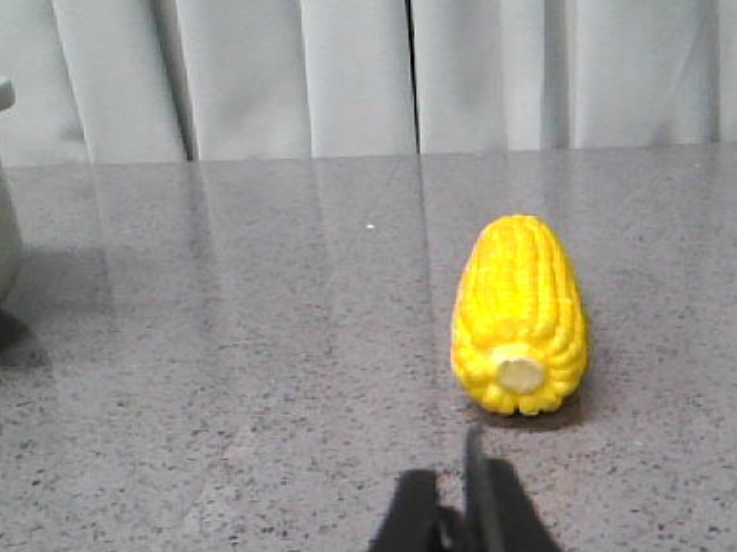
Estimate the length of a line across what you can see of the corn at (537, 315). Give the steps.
Actual span ≈ 5.1 cm
Endpoints: (453, 315), (587, 315)
Apparent span = 587 - 453 = 134 px
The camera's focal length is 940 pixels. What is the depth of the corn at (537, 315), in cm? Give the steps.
Distance = focal length · actual span / apparent span = 940 · 5.1 / 134 = 35.8 cm
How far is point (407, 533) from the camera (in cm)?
9.4
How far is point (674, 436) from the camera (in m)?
0.34
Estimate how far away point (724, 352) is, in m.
0.40
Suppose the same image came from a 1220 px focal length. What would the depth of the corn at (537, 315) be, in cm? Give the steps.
Distance = focal length · actual span / apparent span = 1220 · 5.1 / 134 = 46.4 cm
